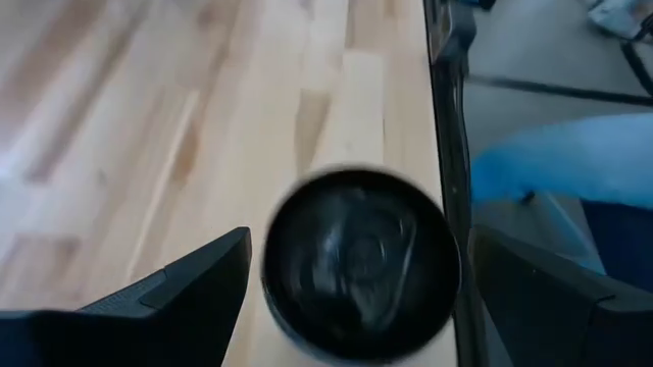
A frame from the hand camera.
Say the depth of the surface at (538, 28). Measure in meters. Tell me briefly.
The surface at (538, 28) sits about 1.882 m away.
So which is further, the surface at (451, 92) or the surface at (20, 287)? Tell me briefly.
the surface at (451, 92)
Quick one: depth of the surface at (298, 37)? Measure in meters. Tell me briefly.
Approximately 0.371 m.
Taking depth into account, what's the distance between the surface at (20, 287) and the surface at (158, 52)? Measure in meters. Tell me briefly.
It's about 0.242 m.
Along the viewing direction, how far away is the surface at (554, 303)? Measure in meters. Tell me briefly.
About 0.070 m from the camera.
